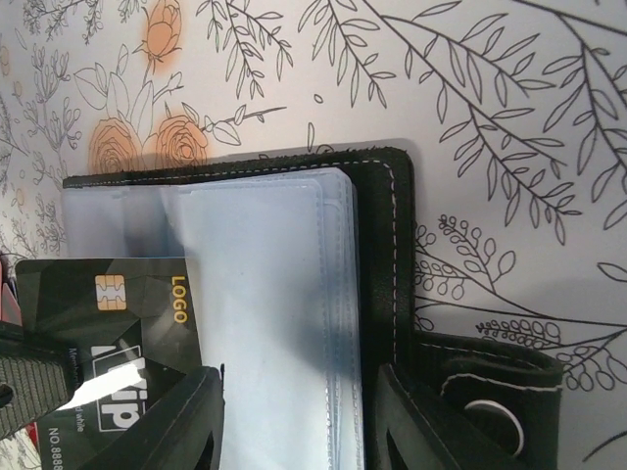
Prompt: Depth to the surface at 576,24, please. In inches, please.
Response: 2.8 inches from the camera.

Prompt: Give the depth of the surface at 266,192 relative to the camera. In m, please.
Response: 0.102 meters.

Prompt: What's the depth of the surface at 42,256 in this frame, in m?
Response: Close to 0.209 meters.

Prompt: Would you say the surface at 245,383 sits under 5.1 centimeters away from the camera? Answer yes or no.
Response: no

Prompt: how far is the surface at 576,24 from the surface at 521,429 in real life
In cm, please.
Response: ~7.5 centimeters

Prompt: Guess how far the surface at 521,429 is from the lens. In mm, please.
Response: I'd estimate 84 millimeters.

